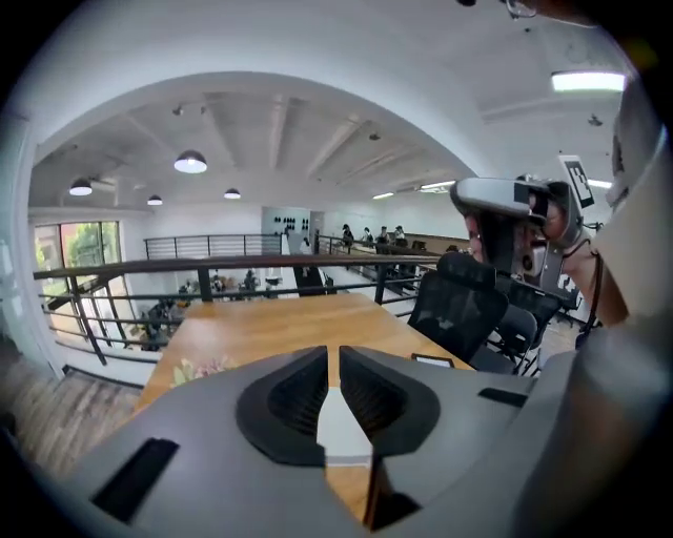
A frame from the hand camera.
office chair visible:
Yes
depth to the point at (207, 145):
9 ft
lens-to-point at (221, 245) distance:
17 ft
